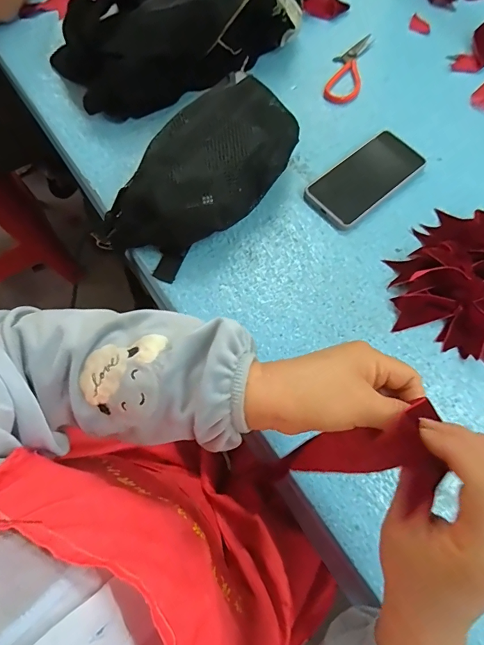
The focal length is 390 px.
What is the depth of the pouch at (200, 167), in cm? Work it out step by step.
Edge pixels: (119, 253), (276, 96)
Actual size parallel to the image plane ≈ 25.9 cm
Apparent size = √((276 − 119)² + (253 − 96)²) = 222 px
Depth = focal length × actual size ÷ apparent size = 390 × 25.9 ÷ 222 = 45.5 cm
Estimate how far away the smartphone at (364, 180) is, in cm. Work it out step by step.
Edge pixels: (320, 214), (405, 143)
Actual size parallel to the image plane ≈ 14.5 cm
Apparent size = √((405 − 320)² + (214 − 143)²) = 111 px
Depth = focal length × actual size ÷ apparent size = 390 × 14.5 ÷ 111 = 50.9 cm
